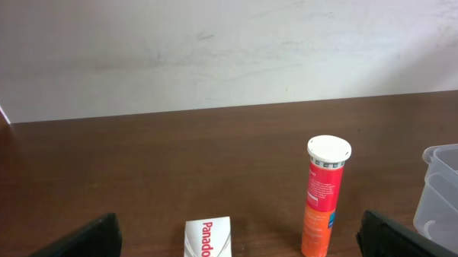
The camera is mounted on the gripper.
If this photo were rotated a quarter turn clockwise, which part would the white cap located at 328,148 end up in, bottom or top?
Answer:
bottom
If air were blown at the white cap located at 328,148 from the outside inward toward the photo's middle, which way would the white cap located at 328,148 be pushed, left or right?
Answer:
left
